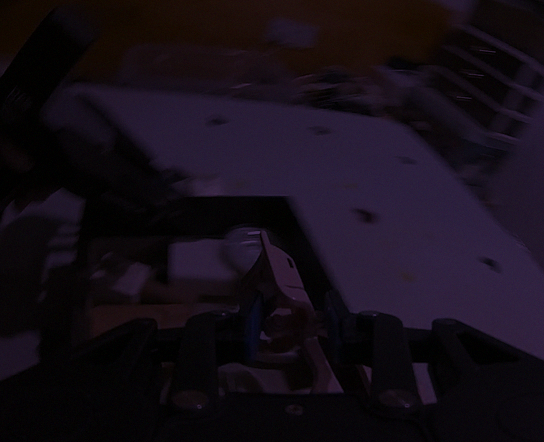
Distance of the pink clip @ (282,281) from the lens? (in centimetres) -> about 13.7 centimetres
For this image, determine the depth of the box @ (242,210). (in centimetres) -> about 29.6 centimetres
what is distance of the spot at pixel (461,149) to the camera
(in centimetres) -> about 94.1 centimetres
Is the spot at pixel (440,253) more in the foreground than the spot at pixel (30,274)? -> no
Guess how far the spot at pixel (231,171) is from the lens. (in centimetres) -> about 43.0 centimetres
